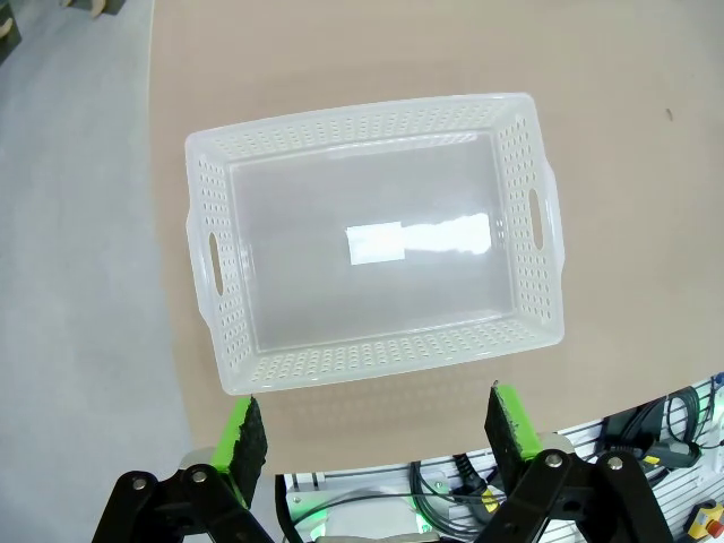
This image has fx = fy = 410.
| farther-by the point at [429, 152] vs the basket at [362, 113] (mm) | 71 |
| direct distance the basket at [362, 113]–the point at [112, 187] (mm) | 1161 |
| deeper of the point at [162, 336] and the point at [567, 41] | point at [162, 336] |
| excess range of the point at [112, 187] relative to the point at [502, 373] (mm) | 730 |
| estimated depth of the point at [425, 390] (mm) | 396 |
